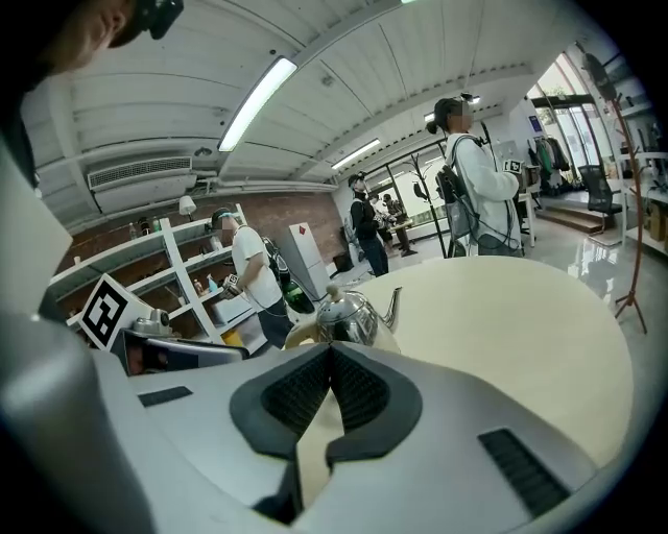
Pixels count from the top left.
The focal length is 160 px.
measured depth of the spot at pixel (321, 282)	3.15 metres
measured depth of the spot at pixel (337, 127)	2.39 metres
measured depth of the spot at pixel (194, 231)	1.66 metres
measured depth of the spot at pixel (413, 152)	3.72 metres
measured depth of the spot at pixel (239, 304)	1.79 metres
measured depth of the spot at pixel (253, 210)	2.91 metres
